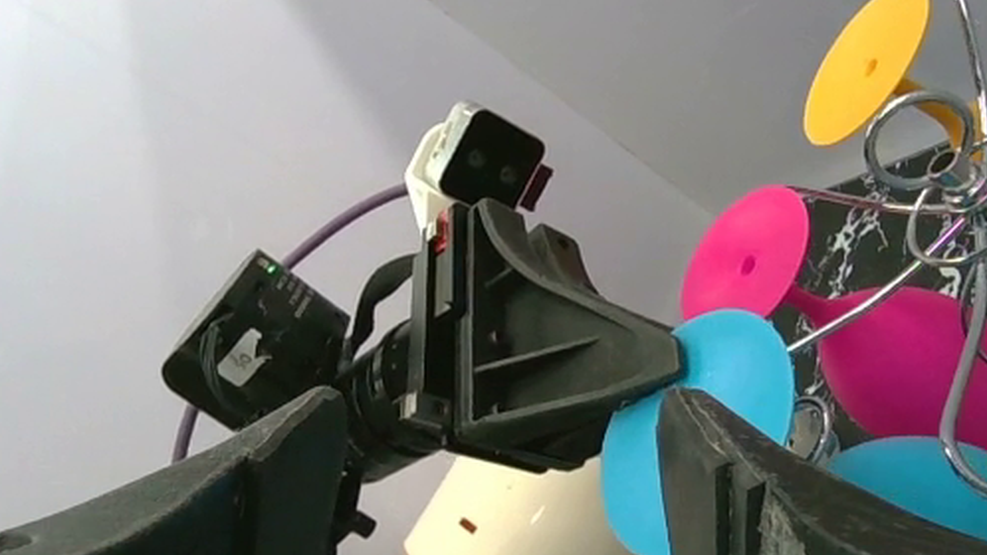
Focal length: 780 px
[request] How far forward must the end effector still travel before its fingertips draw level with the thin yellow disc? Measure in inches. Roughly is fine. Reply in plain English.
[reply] That'd be 8 inches.
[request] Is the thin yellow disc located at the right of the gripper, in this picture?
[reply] yes
